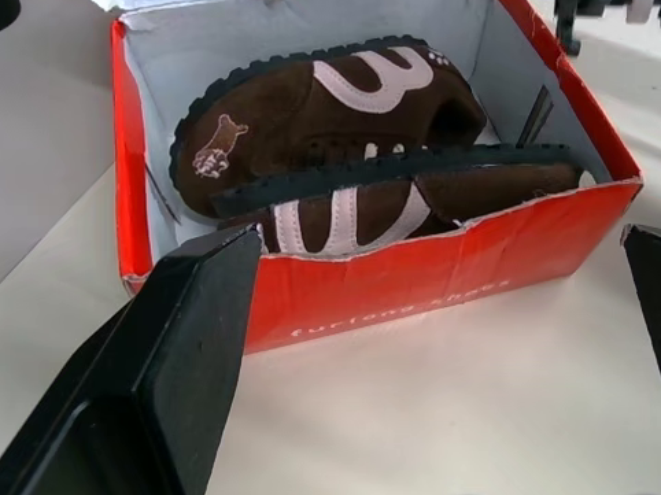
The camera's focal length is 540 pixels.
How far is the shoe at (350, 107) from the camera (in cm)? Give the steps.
Actual size ≈ 15.1 cm
Edges: (171, 157), (462, 76)
Size in pixels = sqrt((462 - 171)^2 + (157 - 76)^2) = 302 px
Depth = focal length * actual size / size in pixels = 540 * 15.1 / 302 = 27.0 cm
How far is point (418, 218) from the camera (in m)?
0.23
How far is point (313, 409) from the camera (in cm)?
22.8
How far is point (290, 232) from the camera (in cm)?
21.6
